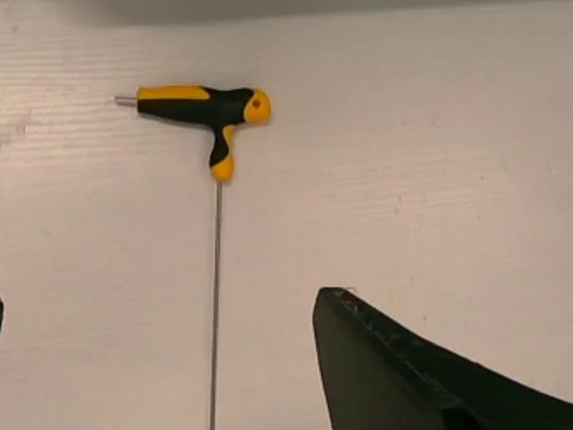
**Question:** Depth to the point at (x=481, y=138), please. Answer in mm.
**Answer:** 427

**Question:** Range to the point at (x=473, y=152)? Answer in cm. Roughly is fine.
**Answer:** 43

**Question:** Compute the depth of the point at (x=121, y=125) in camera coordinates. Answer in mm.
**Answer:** 376

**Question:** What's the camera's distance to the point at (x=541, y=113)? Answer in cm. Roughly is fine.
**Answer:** 44

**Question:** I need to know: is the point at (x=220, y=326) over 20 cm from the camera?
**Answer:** Yes.

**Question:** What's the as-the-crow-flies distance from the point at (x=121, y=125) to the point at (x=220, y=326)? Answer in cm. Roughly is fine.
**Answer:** 13

